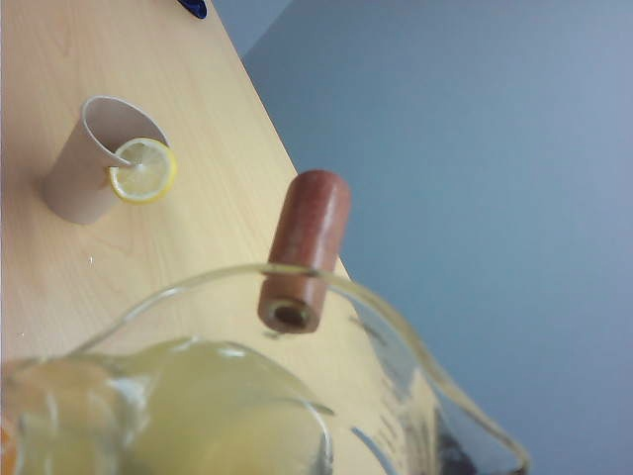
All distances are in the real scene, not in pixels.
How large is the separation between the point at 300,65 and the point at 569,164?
1.389m

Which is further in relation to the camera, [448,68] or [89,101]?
[448,68]

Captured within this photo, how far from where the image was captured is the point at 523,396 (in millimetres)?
1523

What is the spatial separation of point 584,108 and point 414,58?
0.689 meters

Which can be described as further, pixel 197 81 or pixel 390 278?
pixel 390 278

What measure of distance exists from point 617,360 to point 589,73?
89.2 centimetres

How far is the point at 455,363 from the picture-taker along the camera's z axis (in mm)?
1670

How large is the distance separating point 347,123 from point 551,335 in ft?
3.954

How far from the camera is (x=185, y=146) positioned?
1.903ft

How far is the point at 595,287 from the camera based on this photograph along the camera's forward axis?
140.2cm

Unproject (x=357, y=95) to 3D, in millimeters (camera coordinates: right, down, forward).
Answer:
(160, -635, 2037)

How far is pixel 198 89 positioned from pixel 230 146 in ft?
0.369

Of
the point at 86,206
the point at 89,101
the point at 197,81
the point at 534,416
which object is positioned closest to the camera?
the point at 89,101

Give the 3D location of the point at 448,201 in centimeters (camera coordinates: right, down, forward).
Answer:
(48.2, -13.2, 171.7)

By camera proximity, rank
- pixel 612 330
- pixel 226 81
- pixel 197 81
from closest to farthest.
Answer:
pixel 197 81 < pixel 226 81 < pixel 612 330

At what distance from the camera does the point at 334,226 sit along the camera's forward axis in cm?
11.2

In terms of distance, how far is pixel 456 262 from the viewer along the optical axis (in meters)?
1.687

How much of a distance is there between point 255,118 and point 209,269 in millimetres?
395

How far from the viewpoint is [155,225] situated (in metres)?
0.461

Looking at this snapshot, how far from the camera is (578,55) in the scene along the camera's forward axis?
57.07 inches

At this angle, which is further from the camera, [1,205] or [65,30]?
[65,30]

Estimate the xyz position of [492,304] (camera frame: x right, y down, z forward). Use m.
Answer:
(0.601, 0.242, 1.598)

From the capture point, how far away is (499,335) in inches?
62.03
